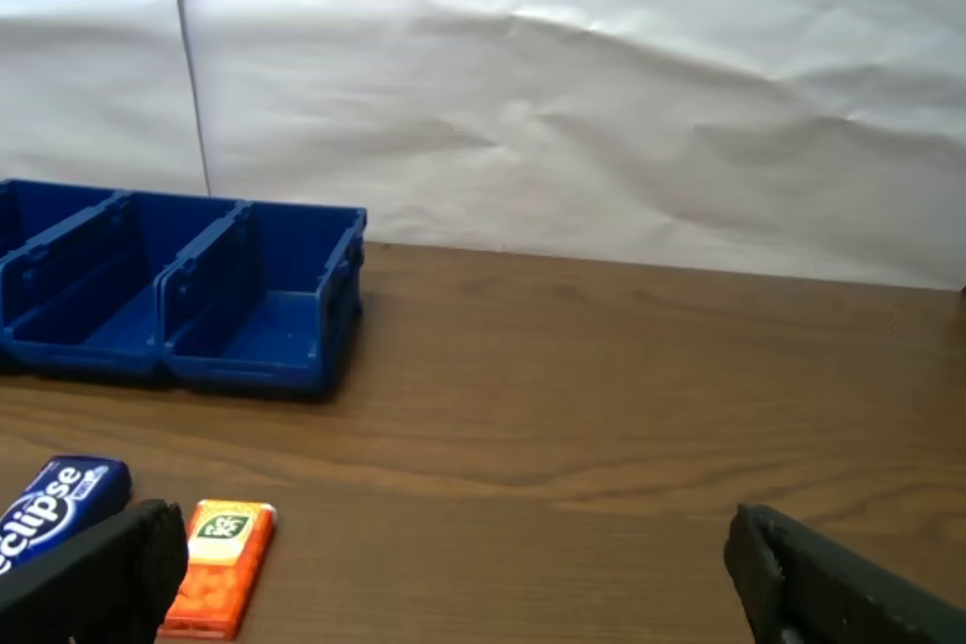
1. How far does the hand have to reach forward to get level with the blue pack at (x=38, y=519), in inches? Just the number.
4.3
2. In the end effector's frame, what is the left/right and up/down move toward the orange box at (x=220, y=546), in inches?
4.3 to the left / 5.3 down
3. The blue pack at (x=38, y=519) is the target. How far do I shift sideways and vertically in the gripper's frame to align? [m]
0.190 to the left / 0.123 down
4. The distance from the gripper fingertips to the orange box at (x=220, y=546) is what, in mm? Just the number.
204
